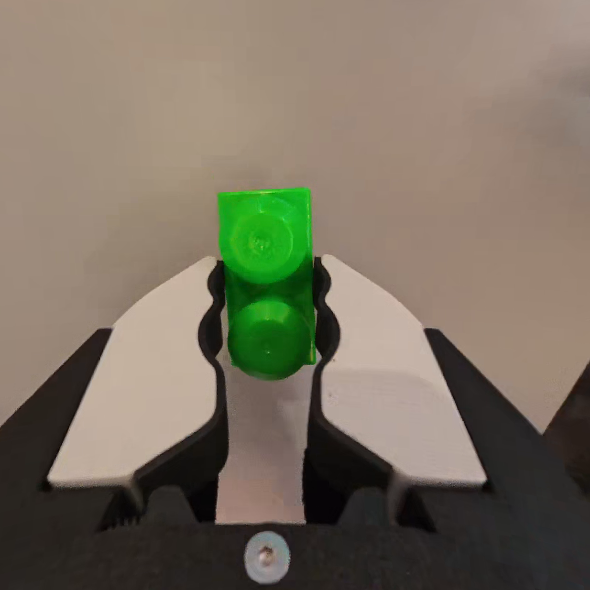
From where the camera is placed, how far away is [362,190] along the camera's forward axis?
0.206 meters

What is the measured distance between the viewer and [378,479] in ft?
0.215

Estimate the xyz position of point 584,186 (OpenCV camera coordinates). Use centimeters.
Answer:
(15.7, -5.9, 21.8)

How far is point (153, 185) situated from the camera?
195 mm

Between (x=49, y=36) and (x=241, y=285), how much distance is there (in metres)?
0.177

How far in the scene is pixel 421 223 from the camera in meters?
0.211

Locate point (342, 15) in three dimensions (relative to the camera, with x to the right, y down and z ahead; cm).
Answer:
(2.5, -14.6, 20.1)

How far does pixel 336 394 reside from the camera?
0.253ft

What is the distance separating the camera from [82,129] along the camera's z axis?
0.190 metres

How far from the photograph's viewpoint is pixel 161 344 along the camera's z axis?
0.087 meters

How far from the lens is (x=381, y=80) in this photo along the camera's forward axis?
0.671 feet

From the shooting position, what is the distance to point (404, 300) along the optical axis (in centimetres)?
21.2

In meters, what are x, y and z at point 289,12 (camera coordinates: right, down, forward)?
(-0.003, -0.147, 0.198)

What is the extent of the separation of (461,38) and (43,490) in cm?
25.7
